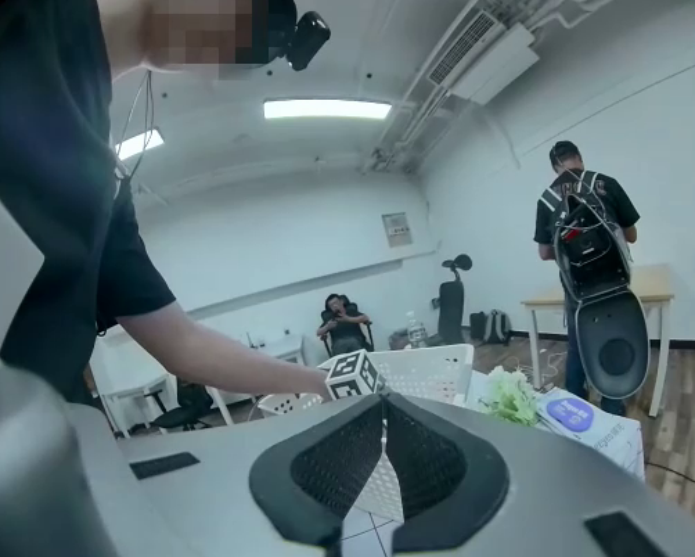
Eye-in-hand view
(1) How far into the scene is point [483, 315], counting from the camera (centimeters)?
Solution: 252.2 cm
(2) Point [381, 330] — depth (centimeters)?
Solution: 310.2 cm
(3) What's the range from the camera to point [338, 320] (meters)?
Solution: 2.546 m
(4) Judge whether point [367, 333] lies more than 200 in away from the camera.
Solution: No
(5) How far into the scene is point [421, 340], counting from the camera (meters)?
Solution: 0.742 m
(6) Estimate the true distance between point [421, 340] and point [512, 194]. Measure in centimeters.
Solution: 231.3 cm
